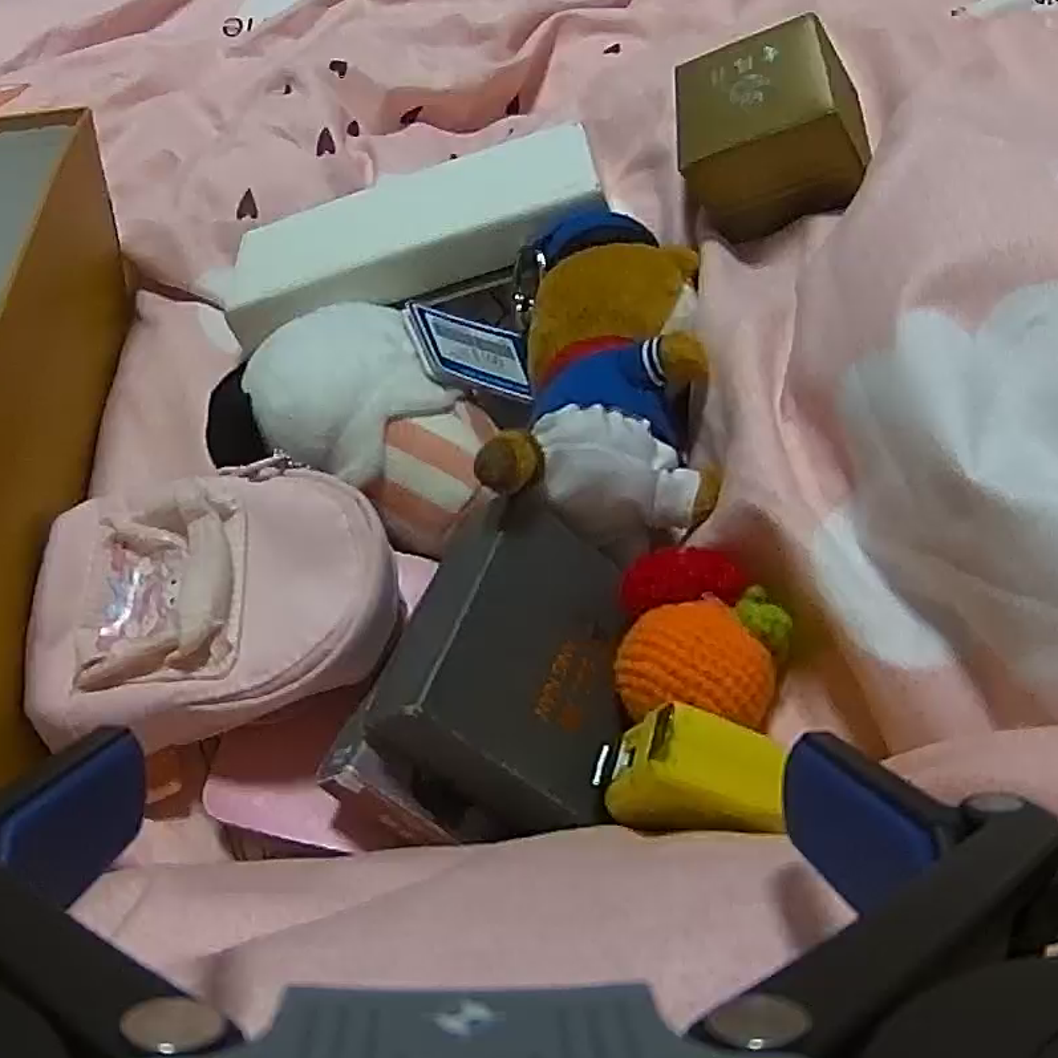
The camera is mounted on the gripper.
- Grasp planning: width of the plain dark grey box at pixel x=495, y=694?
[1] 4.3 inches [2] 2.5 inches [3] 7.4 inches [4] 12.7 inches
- 2
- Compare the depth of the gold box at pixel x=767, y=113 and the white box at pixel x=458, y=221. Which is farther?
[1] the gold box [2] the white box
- 2
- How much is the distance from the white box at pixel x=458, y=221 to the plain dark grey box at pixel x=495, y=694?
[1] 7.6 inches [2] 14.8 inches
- 1
